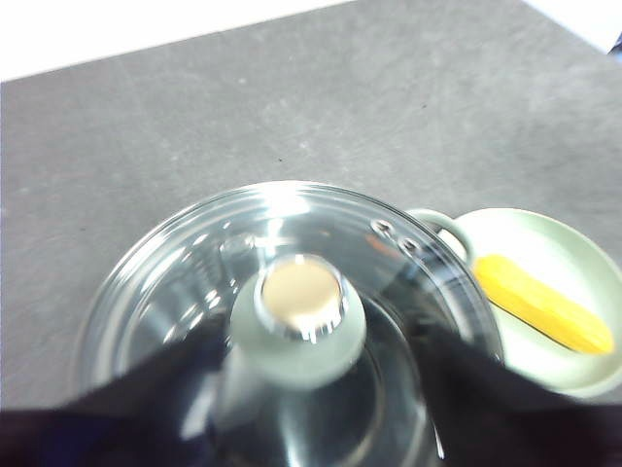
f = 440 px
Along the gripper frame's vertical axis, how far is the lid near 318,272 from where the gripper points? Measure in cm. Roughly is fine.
2 cm down
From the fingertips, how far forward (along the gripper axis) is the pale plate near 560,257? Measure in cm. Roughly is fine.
32 cm
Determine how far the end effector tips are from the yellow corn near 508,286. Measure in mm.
326 mm
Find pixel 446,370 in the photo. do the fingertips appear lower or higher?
Higher
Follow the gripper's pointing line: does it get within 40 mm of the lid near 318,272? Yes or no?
Yes
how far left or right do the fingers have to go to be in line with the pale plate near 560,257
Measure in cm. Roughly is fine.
26 cm right
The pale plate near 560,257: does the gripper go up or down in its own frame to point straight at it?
Down
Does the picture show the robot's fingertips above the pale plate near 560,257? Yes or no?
No
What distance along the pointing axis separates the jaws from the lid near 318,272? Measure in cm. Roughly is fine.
8 cm
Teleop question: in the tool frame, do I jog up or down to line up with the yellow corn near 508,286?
Down
